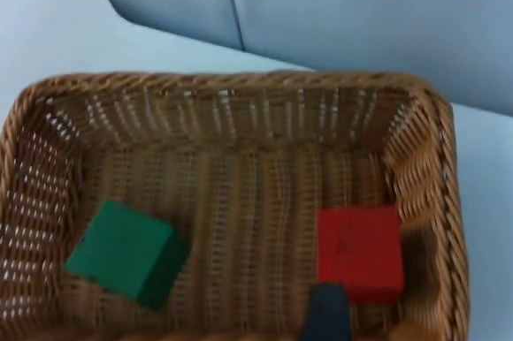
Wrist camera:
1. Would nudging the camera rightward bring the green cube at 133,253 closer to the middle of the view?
No.
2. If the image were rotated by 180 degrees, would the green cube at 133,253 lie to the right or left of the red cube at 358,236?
Right.
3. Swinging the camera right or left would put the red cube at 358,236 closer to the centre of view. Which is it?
Right.
